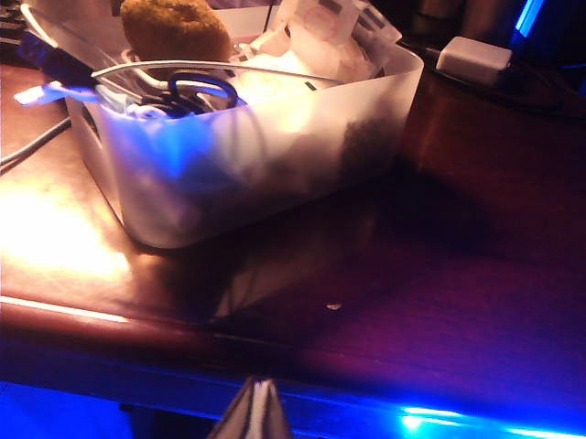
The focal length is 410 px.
Robot, how far are your fingertips from the box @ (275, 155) (centimetres)? Leave out the unit. 16.9
What distance lies between the kiwi and the tips of the gripper (centimetres)? Leave out the unit. 23.2
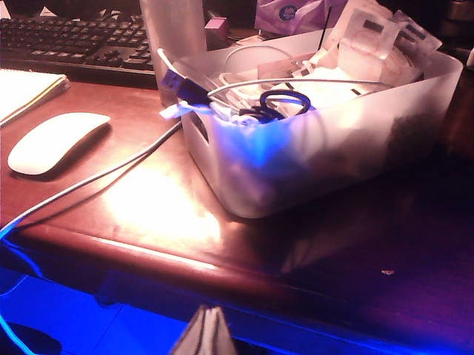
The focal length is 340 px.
Robot, how far are your fingertips from the mouse @ (55, 141) (centimetres)? Leave out the unit. 31.6
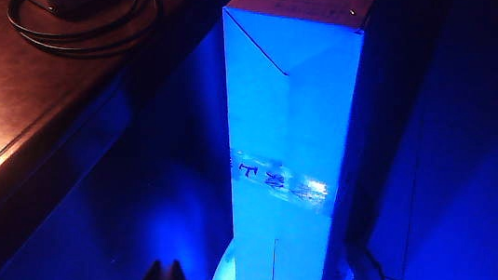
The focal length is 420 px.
Robot, how far are your fingertips from the blue-lit carton @ (299, 142) (centimetres)? Leave out the unit. 31.0
